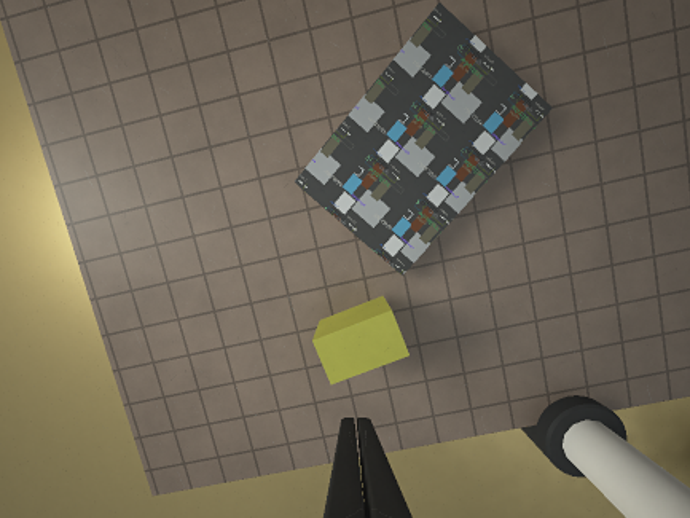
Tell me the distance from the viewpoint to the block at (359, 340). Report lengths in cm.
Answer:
Maybe 25.9 centimetres.
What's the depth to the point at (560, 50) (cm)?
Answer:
That's 30.4 centimetres.
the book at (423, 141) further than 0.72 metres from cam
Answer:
no
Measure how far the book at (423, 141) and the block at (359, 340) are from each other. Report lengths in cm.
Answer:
I'd say 21.0 centimetres.
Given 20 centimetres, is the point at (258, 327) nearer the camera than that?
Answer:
no
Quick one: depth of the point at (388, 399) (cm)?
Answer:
Looks like 33.2 centimetres.
